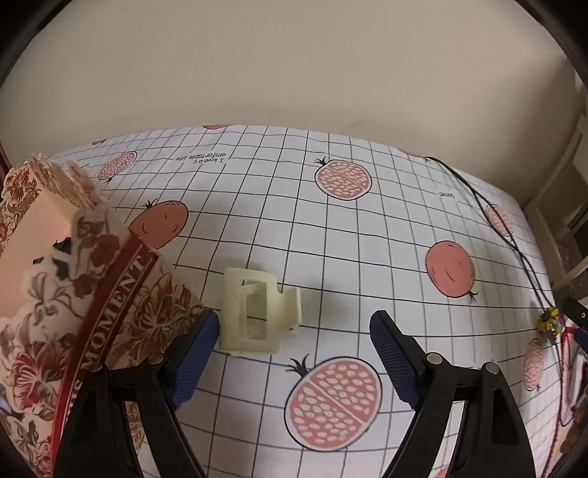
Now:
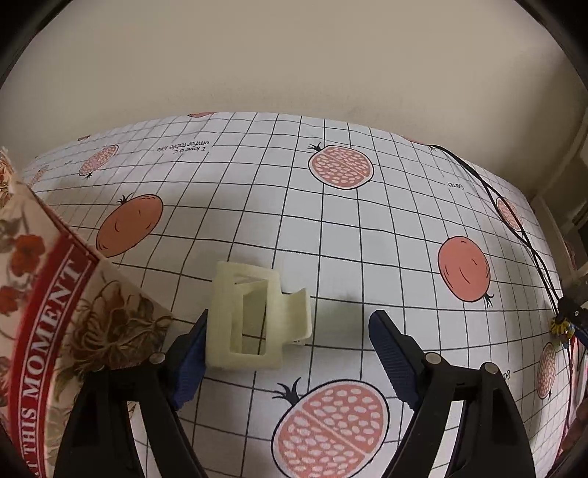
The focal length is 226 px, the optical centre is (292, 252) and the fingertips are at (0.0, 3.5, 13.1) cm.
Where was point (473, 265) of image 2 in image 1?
[458, 266]
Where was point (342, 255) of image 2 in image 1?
[343, 256]
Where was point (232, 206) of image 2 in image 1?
[250, 214]
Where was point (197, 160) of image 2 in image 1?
[216, 171]
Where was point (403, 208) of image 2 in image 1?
[397, 216]
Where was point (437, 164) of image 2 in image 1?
[430, 175]
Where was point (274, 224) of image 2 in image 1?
[286, 229]
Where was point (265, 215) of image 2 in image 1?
[278, 222]
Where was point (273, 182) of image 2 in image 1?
[285, 193]
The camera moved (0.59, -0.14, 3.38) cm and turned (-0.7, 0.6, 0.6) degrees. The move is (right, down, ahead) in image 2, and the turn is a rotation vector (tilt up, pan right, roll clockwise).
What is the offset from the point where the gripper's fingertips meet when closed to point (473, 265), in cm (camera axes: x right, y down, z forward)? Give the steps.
Match in image 1: (458, 266)
Lens distortion: too large to triangulate
Depth ≈ 16.0 cm
Right of the camera ≈ 16.8 cm
Down from the camera ≈ 1.2 cm
Offset = (right, down, depth) - fingertips = (16.8, 1.2, 16.0) - (0.0, 3.5, 13.1) = (16.8, -2.3, 2.9) cm
Between the fingers? no
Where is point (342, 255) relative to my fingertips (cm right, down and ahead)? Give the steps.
Match in image 1: (343, 256)
Lens distortion: small
Without the rotation = (343, 256) rotated by (0.7, -0.6, -0.6) degrees = (341, 253)
Shift in y = 253 - 255 = -2 px, too small to triangulate
Depth ≈ 15.7 cm
Right of the camera = (x - centre x) × depth / focal length = (342 - 292) × 15.7 / 226 = 3.5 cm
Down from the camera = (y - centre y) × depth / focal length = (255 - 252) × 15.7 / 226 = 0.2 cm
Offset = (right, down, depth) - fingertips = (3.5, 0.2, 15.7) - (0.0, 3.5, 13.1) = (3.5, -3.3, 2.6) cm
Between the fingers? no
